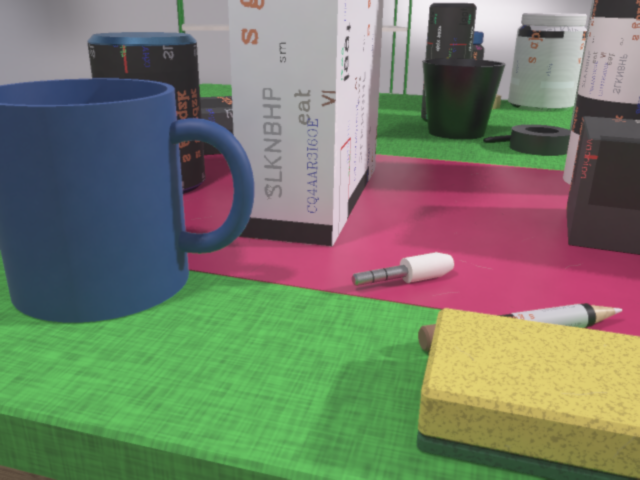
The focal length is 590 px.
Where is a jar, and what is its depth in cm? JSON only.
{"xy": [547, 61], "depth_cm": 75.8}
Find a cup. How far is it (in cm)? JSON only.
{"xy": [460, 96], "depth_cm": 59.6}
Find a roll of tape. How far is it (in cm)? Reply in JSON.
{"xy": [540, 141], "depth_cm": 55.4}
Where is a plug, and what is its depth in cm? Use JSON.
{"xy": [409, 269], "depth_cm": 29.7}
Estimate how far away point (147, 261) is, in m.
0.27
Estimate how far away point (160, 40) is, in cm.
38.5
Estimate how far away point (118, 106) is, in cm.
23.5
